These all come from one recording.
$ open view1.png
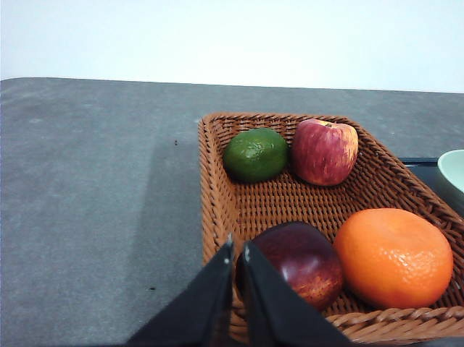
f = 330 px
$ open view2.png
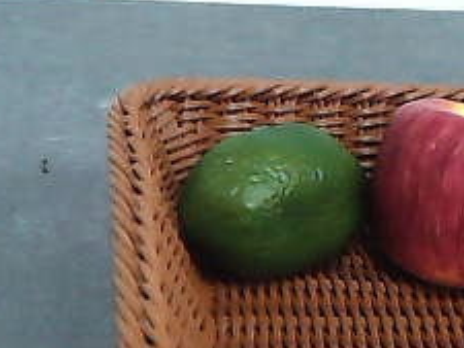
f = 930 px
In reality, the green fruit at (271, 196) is seventy-three millimetres wide.
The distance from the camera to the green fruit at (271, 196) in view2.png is three hundred thirty-nine millimetres.
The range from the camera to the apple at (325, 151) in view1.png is three hundred thirty-six millimetres.
